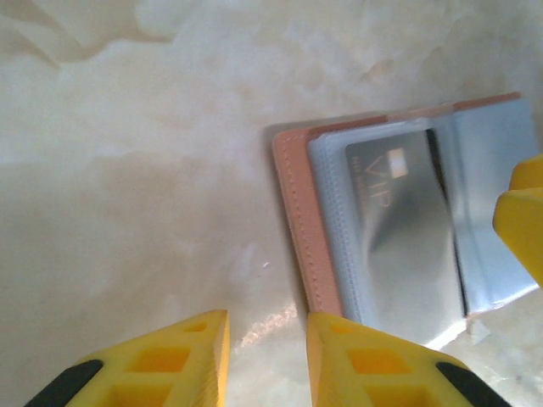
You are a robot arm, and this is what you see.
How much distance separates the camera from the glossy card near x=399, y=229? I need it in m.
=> 0.133 m
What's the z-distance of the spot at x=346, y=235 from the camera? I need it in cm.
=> 12.2 cm
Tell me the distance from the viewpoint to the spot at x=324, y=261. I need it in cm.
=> 12.1 cm
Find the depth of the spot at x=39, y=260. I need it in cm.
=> 9.0 cm
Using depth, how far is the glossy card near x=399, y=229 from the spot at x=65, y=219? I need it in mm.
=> 117 mm
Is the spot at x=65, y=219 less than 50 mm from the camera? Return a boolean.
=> false
